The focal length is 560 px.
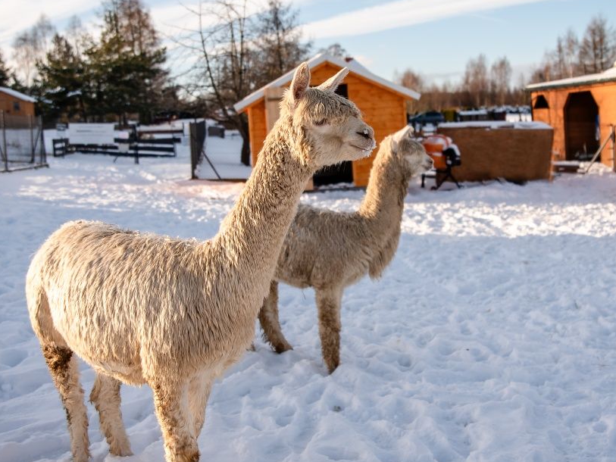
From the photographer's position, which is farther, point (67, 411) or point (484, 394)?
point (484, 394)

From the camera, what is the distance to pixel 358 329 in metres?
6.32

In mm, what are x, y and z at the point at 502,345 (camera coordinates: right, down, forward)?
(2020, 1180, 5686)

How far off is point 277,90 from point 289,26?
1076cm

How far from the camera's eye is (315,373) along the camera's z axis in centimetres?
522

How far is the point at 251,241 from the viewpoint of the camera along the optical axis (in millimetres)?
3036

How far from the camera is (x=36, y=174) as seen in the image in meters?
22.2

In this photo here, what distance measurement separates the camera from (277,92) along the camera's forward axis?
16.2m

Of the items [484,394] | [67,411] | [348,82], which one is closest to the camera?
[67,411]

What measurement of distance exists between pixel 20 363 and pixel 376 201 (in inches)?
145

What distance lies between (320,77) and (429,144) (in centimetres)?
385

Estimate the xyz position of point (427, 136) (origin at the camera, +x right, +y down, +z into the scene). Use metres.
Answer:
(3.85, -3.03, 17.39)

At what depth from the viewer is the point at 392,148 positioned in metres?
5.67

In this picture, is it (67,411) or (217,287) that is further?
(67,411)

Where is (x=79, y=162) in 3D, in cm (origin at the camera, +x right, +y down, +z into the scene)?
(-1110, -343, 2819)

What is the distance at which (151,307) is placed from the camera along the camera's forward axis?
9.91 feet

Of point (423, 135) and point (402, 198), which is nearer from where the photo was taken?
point (402, 198)

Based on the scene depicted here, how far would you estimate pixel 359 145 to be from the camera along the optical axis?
2765 mm

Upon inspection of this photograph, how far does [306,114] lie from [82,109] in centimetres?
4669

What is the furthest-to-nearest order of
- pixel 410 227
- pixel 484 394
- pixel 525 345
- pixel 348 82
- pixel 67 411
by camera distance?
pixel 348 82 > pixel 410 227 > pixel 525 345 > pixel 484 394 > pixel 67 411

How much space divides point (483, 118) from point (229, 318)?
4976 cm

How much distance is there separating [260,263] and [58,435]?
2320mm

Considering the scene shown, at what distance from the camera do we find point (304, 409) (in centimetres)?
455
